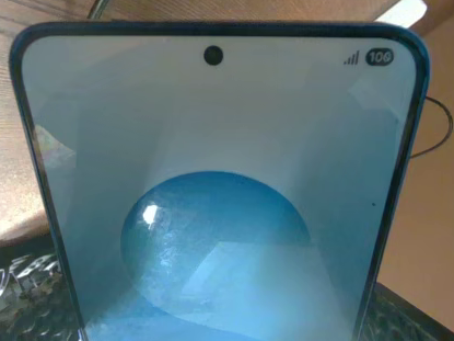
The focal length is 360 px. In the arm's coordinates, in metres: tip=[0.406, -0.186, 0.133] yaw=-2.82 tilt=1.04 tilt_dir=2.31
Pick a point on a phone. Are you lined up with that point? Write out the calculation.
Phone: at (220, 133)
Spot straight below the gripper: (221, 298)
Gap right in the image ≈ 0.020 m
Gap up in the image ≈ 0.032 m
Image right, in the arm's axes = (cos(yaw), sin(yaw)) = (cos(-2.82), sin(-2.82)) = (-0.949, -0.316)
Image up, in the arm's axes = (-sin(yaw), cos(yaw)) = (0.316, -0.949)
Move = gap right × image right + gap up × image up = 0.020 × (-0.949, -0.316) + 0.032 × (0.316, -0.949) = (-0.009, -0.037) m
New position = tip + move = (0.406, -0.186) + (-0.009, -0.037) = (0.397, -0.223) m
Length of the move = √((-0.009)² + (-0.037)²) = 0.038 m
Lined up (within 0.02 m)? 0.038 ≥ 0.02, so no
